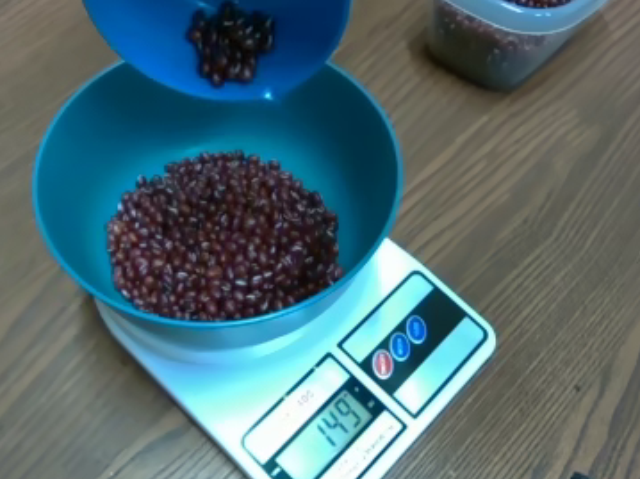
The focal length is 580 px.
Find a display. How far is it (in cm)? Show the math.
Position in the image: (327, 435)
Edge pixels: (289, 474), (360, 400)
Apparent span = sqrt((360 - 289)^2 + (474 - 400)^2) = 103 px
True span: about 5.2 cm
Depth = focal length * true span / apparent span = 580 * 5.2 / 103 = 29.3 cm
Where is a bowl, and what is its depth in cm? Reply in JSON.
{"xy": [129, 127], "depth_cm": 31.2}
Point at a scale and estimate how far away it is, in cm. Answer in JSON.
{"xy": [314, 403], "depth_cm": 29.8}
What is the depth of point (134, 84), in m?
0.30
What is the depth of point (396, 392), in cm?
30.4
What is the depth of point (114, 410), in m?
0.32
